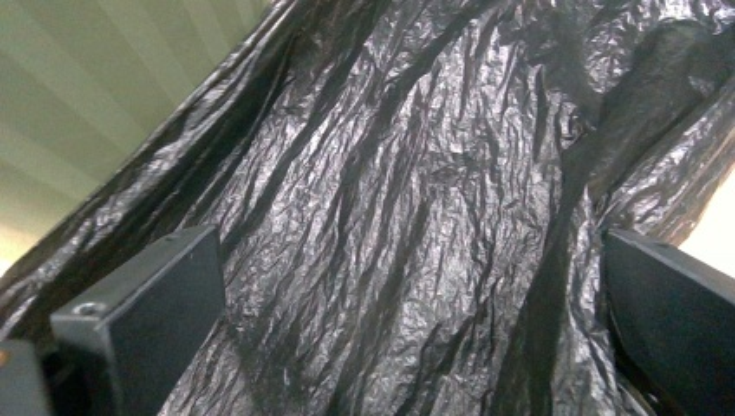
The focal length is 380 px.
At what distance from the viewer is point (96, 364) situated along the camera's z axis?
52 millimetres
